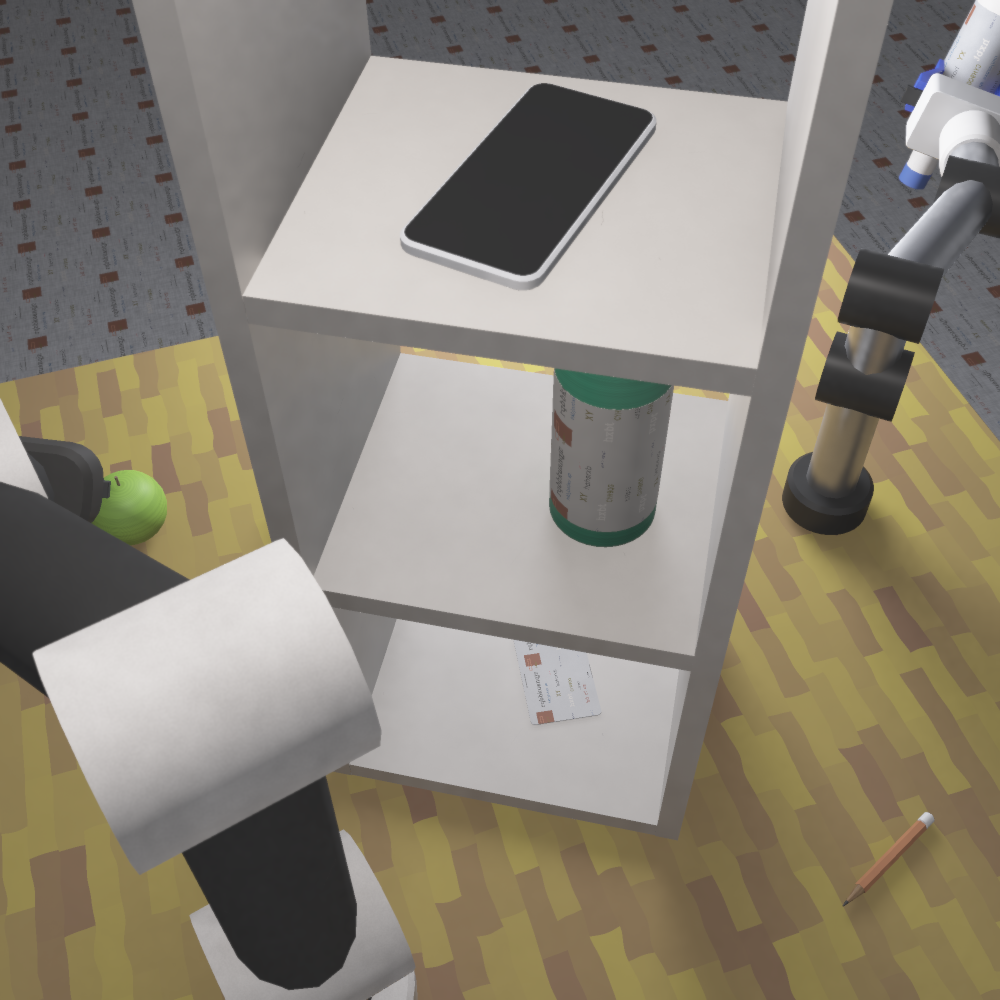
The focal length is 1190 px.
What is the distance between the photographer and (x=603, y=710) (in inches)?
35.22

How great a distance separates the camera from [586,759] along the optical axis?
2.851ft

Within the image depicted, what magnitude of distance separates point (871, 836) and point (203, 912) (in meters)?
0.466

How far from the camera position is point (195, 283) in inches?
93.48

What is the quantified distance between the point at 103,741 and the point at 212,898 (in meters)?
0.184

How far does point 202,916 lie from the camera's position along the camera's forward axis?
2.196ft

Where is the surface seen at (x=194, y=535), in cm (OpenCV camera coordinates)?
(-26.3, 3.1, 102.5)

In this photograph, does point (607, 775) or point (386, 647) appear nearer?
point (607, 775)

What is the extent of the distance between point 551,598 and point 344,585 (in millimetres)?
121

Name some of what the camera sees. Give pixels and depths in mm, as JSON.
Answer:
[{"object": "card", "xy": [556, 683], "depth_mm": 909}, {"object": "pencil", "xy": [890, 856], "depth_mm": 829}]

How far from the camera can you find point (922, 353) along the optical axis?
1.161 metres

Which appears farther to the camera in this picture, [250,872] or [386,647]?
[386,647]

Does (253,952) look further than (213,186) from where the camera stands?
Yes

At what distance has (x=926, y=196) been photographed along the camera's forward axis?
2.535m

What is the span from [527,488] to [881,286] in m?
0.308

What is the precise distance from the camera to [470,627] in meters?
0.692

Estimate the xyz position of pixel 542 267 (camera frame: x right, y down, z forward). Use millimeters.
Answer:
(19, -102, 523)

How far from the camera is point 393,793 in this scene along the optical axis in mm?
871
